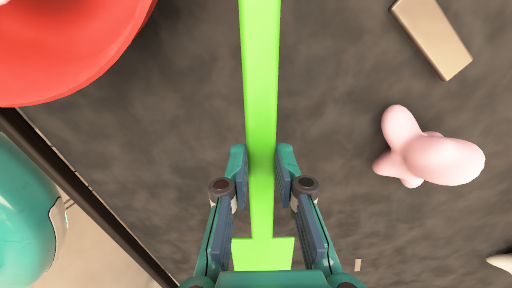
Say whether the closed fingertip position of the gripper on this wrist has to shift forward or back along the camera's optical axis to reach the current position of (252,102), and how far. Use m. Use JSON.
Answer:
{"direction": "back", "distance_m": 0.019}

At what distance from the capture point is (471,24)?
17.9 cm

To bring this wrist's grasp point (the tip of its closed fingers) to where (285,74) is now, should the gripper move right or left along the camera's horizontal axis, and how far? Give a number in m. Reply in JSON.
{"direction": "right", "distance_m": 0.028}

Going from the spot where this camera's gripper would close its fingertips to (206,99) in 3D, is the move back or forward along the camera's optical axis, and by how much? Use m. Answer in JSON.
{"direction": "forward", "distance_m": 0.078}

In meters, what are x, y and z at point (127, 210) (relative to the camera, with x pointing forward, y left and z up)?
(0.305, 0.217, -0.112)

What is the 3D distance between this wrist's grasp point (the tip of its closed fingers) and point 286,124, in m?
0.110

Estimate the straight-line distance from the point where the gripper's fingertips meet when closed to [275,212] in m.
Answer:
0.205

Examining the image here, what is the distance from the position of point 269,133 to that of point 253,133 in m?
0.011

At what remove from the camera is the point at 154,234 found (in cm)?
33.8

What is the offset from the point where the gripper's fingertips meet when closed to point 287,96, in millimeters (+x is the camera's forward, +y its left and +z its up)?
(77, -33, 73)

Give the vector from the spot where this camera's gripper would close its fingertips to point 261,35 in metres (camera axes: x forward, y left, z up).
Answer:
(-0.037, 0.001, 0.076)

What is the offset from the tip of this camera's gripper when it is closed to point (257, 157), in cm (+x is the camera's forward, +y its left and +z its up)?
(0.2, 0.3, 0.7)

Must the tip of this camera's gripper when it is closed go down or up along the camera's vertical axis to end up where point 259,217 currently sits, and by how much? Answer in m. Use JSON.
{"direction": "down", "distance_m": 0.052}

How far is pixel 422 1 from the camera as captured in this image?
0.536ft

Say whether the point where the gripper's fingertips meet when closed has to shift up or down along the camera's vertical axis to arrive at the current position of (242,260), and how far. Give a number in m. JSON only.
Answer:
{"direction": "down", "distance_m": 0.115}

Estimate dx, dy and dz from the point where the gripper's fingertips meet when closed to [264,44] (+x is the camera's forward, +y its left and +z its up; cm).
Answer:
(-3.5, 0.0, 7.3)

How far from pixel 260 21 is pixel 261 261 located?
9.01 inches

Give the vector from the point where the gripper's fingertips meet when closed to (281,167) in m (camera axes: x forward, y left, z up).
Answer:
(-0.020, -0.012, 0.002)

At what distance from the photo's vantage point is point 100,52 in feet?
0.485
